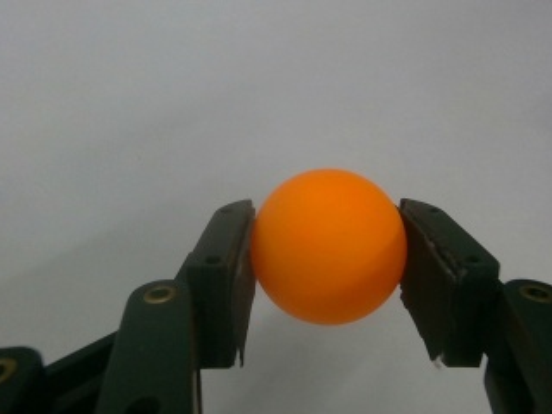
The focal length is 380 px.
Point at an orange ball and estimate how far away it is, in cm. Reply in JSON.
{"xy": [328, 237], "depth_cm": 7.2}
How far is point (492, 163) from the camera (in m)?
0.244
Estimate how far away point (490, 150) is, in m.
0.251
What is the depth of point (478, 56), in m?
0.310
